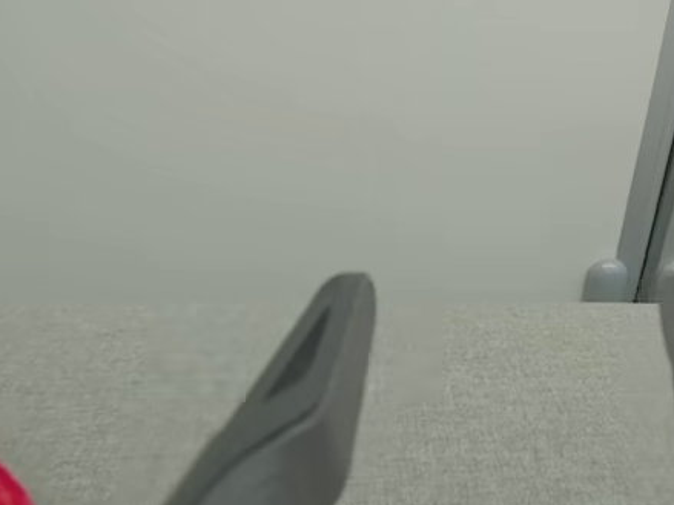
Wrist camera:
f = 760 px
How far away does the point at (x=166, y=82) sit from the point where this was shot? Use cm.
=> 61.1 centimeters
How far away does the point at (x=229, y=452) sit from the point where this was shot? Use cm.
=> 8.1 centimeters
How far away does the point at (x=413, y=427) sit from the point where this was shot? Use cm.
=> 28.3 centimeters
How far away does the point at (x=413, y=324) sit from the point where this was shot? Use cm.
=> 35.8 centimeters
